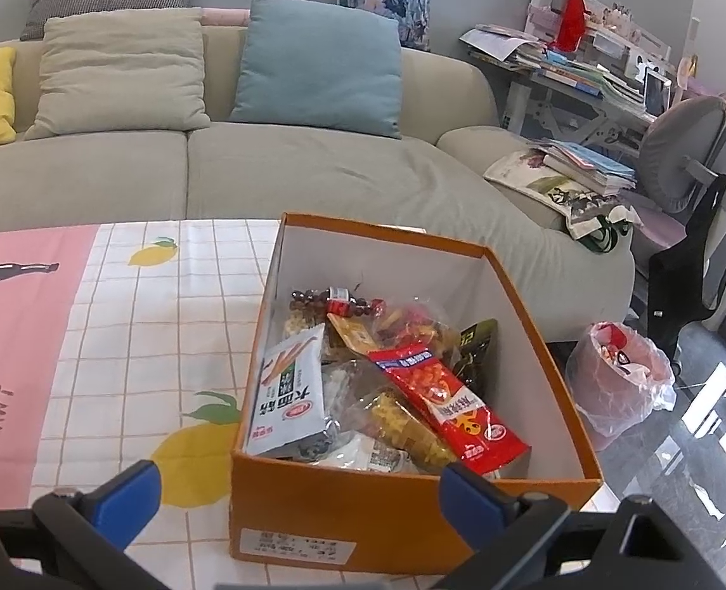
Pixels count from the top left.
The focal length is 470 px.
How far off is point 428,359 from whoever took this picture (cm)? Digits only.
40.8
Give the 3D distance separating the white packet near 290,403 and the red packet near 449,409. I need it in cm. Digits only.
12.2
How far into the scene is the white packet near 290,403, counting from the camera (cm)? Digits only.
34.5
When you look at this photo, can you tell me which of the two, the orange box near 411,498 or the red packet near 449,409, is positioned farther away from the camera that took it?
red packet
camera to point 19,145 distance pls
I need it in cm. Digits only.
83.3
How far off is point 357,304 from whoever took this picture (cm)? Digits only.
47.9
